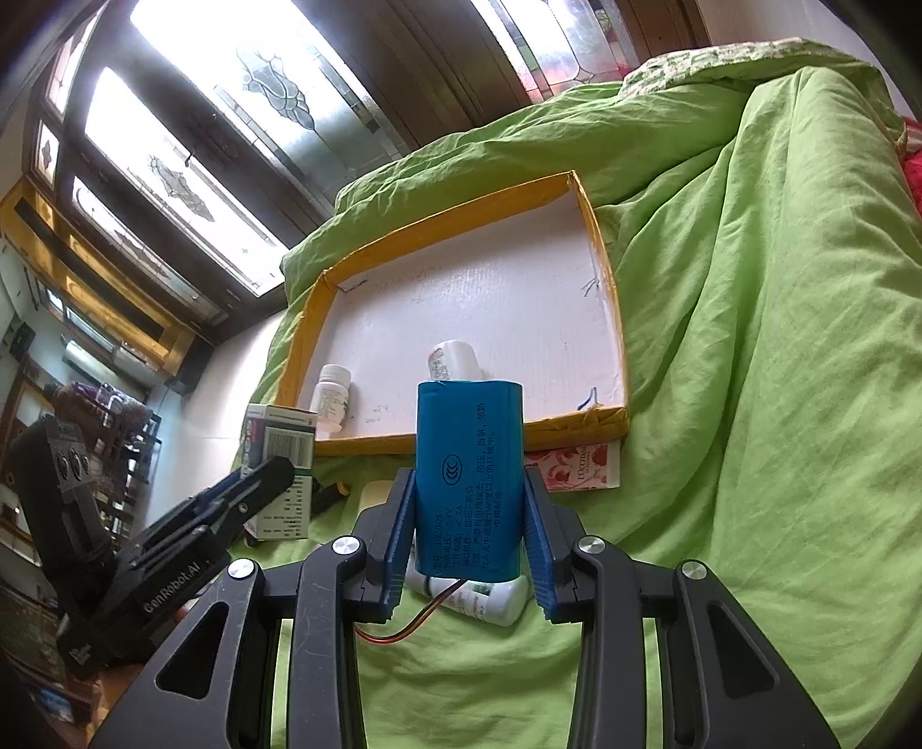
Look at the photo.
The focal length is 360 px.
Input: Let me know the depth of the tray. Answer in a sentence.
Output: The distance between the lens and the tray is 0.176 meters.
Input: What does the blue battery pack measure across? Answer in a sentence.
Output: The blue battery pack is approximately 0.033 meters in width.
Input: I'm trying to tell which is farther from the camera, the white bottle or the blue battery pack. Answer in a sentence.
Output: Comparing the white bottle with the blue battery pack, the object at greater depth is the white bottle.
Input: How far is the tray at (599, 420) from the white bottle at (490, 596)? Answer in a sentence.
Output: The 3D distance between the tray and the white bottle comes to 0.112 meters.
